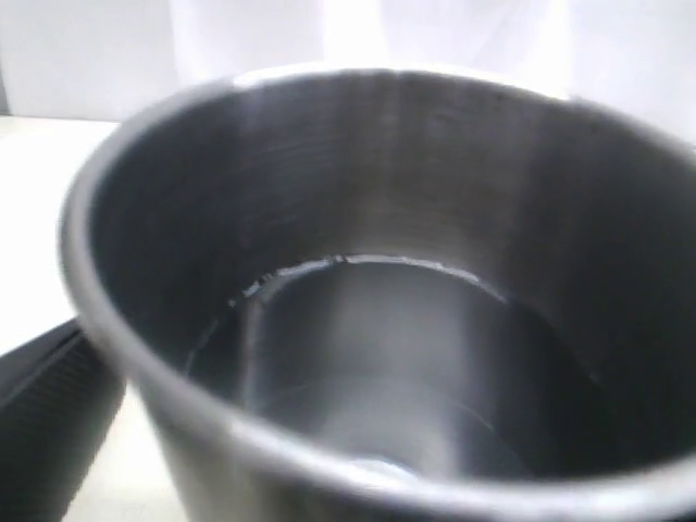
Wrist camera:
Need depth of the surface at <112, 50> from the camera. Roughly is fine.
38 cm
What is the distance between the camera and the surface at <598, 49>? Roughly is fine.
40 cm
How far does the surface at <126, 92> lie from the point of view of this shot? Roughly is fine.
40 cm
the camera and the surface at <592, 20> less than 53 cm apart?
Yes
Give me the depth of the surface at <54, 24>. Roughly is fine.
37 cm
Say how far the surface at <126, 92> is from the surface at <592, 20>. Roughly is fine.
34 cm
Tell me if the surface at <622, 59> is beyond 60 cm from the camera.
No
